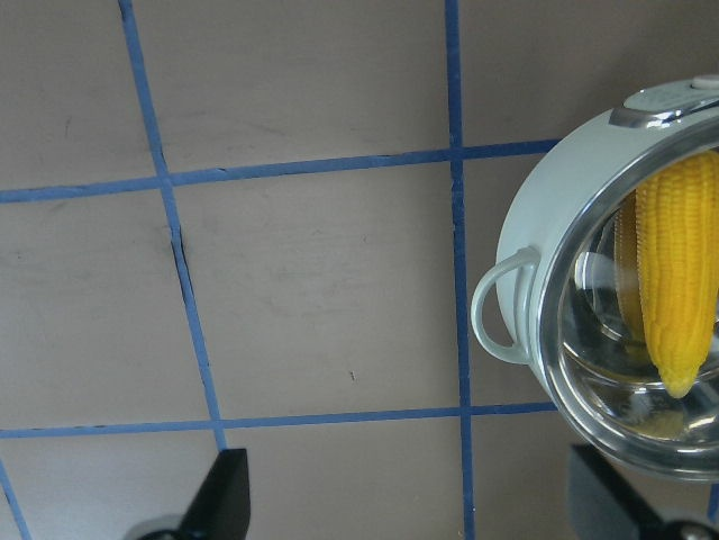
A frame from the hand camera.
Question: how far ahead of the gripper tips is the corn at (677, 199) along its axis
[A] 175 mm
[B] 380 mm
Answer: [A]

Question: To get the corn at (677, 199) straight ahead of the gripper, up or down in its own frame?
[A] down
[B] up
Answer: [B]

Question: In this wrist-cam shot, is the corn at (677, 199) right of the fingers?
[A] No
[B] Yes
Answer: [B]

